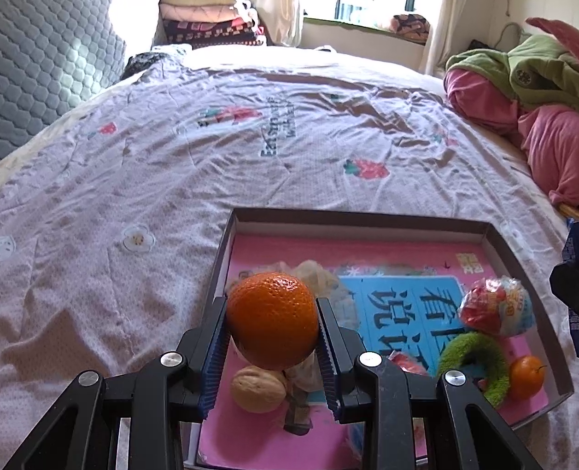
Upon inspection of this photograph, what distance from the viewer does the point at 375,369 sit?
75 millimetres

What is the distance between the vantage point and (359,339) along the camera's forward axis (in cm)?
9.3

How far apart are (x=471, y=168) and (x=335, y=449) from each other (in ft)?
1.64

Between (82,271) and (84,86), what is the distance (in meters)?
0.82

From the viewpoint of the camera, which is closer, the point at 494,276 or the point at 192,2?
the point at 494,276

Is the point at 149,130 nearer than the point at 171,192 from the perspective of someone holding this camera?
No

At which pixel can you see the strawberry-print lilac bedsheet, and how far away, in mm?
[141,174], 327 mm

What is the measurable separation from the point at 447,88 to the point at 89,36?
4.170 ft

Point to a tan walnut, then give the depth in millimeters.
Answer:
(258, 389), 145 millimeters

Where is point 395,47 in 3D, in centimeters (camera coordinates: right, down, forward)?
(106.7, -182.6, 221.0)

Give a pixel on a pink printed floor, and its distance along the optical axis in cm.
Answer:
[371,253], 27.1 cm

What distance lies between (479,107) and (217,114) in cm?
77.9

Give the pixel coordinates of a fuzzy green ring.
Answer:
(475,365)

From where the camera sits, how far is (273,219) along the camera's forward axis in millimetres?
275

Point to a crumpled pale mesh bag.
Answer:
(318, 280)

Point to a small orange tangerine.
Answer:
(526,377)

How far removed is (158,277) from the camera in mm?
226

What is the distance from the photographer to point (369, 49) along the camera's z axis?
223.5cm

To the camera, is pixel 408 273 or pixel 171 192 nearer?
pixel 408 273

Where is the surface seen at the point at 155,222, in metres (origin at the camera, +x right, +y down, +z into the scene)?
(-0.137, -0.013, 0.269)

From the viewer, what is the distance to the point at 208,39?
1.36m

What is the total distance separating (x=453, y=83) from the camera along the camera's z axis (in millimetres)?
750

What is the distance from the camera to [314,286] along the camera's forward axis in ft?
0.61
